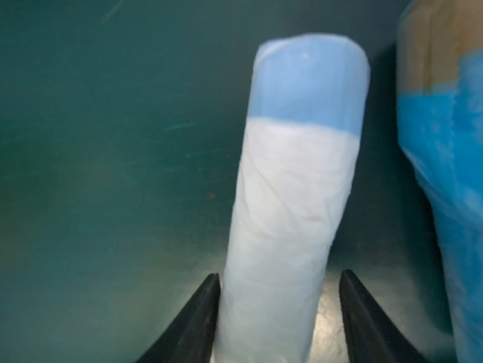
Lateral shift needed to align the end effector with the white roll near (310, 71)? right 0.8 centimeters
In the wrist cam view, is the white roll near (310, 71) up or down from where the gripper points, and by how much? up 8.6 centimeters
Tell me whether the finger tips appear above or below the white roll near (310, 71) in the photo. below
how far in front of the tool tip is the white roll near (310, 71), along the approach 1.4 centimeters
